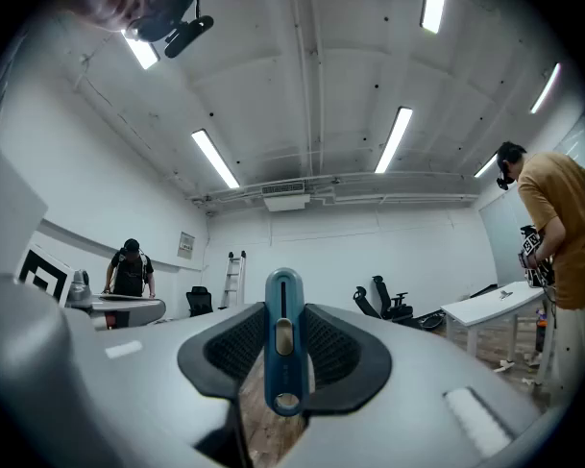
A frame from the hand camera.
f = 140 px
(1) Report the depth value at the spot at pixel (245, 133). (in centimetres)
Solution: approx. 516.1 cm
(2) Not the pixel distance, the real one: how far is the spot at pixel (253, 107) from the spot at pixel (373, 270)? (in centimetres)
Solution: approx. 875.0 cm
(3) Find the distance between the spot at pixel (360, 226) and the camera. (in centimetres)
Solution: approx. 794.9 cm
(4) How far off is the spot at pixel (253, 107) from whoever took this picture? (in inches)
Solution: approx. 167.0 in
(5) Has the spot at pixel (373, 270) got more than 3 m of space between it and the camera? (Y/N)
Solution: Y
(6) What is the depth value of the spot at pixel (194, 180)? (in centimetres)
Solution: approx. 691.8 cm
